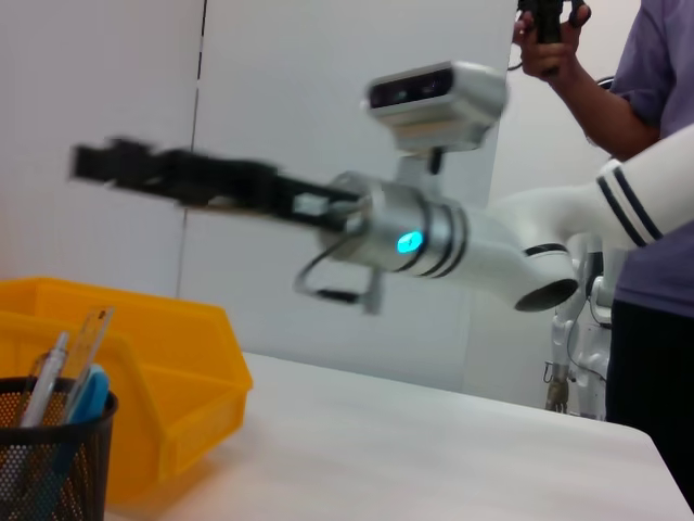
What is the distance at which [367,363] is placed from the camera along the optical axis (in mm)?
876

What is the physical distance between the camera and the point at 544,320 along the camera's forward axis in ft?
7.63

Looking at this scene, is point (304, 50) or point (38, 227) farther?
point (304, 50)

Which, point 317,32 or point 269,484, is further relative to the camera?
point 317,32

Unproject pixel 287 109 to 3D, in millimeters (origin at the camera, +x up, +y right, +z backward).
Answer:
(202, -68, -867)

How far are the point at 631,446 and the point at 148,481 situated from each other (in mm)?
513

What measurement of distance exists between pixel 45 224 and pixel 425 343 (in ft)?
1.56

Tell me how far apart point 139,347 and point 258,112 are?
16.30 inches

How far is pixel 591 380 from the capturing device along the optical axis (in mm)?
2110

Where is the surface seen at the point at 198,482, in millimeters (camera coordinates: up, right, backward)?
(-165, -106, -500)

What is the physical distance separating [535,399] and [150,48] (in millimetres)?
1972

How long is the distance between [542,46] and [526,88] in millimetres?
1514

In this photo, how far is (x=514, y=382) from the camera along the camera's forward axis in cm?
236.7

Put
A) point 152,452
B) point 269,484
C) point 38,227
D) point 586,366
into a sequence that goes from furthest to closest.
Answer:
point 586,366 > point 38,227 > point 269,484 > point 152,452

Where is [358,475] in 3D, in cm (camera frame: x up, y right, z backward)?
(-17.5, 1.5, -54.5)

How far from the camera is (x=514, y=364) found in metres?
2.36

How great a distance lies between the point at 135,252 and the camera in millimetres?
795

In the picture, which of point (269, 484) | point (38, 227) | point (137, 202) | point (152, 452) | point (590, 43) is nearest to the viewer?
point (152, 452)

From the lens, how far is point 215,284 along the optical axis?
906mm

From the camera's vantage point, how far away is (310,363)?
88.9 cm

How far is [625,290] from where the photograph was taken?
1.02 m

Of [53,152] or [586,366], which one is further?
[586,366]

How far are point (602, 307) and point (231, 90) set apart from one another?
50.87 inches
